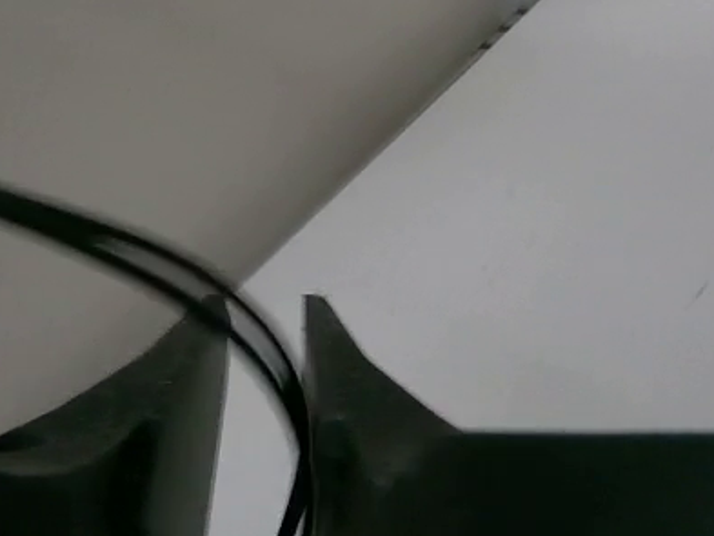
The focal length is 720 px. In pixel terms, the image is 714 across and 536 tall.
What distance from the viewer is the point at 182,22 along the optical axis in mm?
547

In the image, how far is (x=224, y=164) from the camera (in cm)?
59.2

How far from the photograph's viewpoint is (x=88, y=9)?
504 millimetres

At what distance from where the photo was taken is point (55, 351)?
0.54 metres

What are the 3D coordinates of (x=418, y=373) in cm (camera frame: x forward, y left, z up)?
(40.7, -3.4, -5.8)

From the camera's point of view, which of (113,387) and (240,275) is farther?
(240,275)

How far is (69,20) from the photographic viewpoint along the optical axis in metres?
0.50

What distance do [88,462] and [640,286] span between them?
0.36 meters

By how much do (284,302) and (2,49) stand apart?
0.888 ft

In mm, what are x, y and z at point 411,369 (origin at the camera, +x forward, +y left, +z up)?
(413, -30, -57)

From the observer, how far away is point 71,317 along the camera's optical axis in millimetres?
545

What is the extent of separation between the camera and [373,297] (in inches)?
18.75

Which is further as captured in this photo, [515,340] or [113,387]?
[515,340]

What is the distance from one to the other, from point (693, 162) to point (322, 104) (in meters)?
0.32

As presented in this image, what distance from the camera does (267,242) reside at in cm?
63.0

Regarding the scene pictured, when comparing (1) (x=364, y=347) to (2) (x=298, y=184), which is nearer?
(1) (x=364, y=347)

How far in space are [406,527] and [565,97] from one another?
53.9 cm
